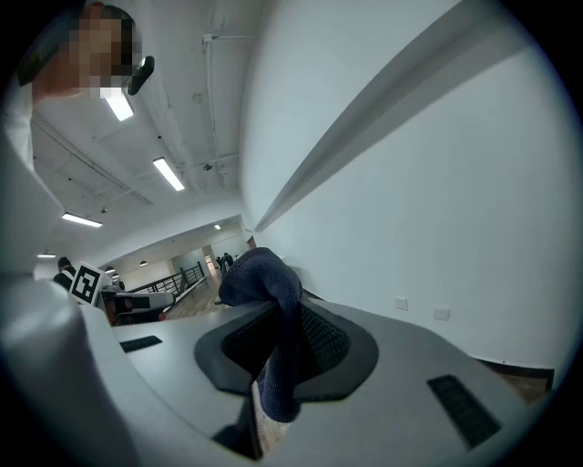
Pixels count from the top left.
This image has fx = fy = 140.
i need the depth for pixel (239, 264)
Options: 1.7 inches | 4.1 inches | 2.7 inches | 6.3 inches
4.1 inches
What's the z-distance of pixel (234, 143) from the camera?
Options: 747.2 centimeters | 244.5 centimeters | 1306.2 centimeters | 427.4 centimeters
244.5 centimeters
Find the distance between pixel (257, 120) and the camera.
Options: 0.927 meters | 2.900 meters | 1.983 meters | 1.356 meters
1.356 meters
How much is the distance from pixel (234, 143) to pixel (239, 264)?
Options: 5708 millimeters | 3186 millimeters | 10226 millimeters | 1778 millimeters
3186 millimeters
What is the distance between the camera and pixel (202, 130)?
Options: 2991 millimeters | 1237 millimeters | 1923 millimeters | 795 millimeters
1923 millimeters
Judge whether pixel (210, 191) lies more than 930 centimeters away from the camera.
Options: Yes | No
No
